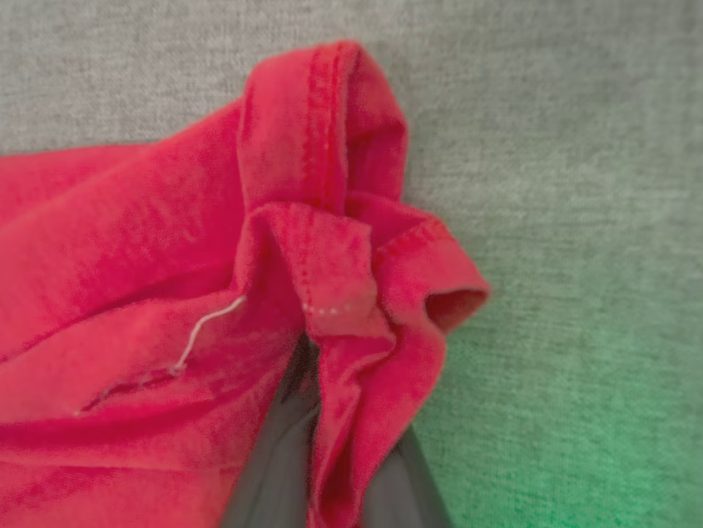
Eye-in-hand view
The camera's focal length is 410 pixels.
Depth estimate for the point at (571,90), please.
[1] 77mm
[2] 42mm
[1]

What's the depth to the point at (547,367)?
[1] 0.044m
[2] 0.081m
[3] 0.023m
[2]

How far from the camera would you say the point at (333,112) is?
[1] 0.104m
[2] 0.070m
[2]

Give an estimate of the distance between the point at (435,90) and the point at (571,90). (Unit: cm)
2.5cm

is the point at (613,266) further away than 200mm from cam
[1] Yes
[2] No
[2]

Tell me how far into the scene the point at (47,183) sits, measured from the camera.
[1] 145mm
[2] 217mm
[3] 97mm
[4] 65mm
[3]

